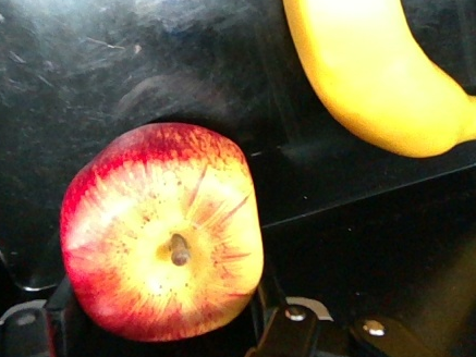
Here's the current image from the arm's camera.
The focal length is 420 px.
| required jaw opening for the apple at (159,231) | 5.8 cm |
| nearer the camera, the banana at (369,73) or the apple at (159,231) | the apple |
